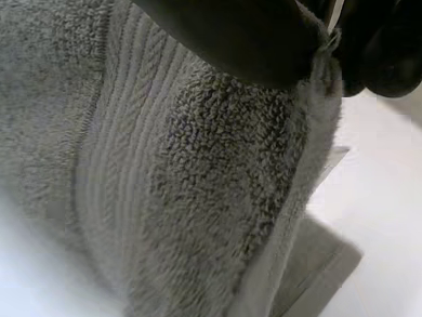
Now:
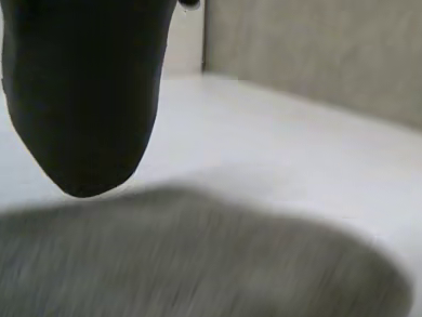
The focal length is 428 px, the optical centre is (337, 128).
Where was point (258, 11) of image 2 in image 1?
out of view
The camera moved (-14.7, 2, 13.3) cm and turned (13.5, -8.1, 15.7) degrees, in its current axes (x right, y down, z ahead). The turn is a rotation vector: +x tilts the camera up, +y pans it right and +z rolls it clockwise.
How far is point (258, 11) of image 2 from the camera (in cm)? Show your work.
In image 1: out of view, so can't triangulate
Depth by eye ≈ 83.2 cm
